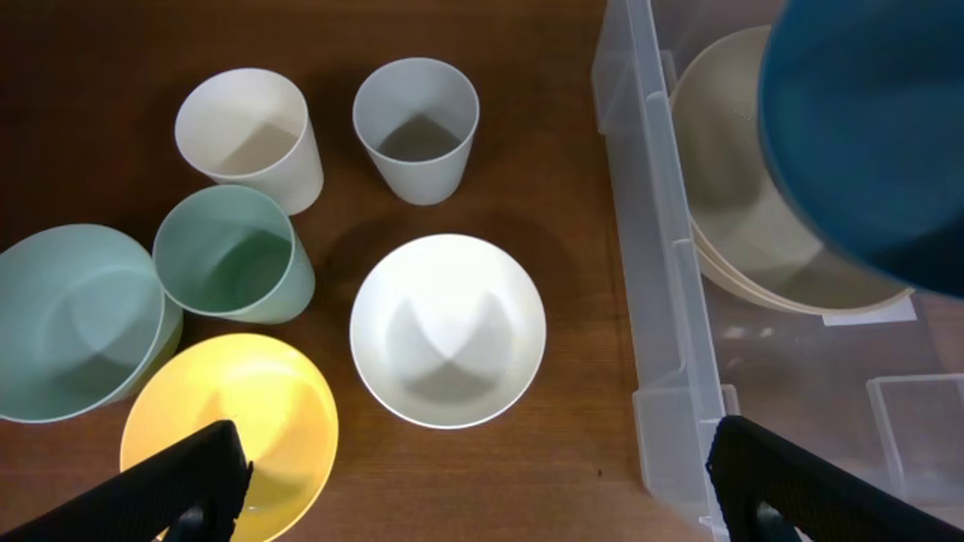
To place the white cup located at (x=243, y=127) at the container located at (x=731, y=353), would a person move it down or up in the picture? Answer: down
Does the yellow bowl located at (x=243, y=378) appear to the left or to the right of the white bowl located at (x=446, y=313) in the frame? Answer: left
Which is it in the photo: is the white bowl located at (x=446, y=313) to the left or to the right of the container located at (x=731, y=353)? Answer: left
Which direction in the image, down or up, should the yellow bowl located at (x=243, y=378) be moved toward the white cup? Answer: up
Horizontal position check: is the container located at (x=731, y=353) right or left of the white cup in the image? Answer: right
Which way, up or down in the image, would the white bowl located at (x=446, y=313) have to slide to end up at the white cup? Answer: up
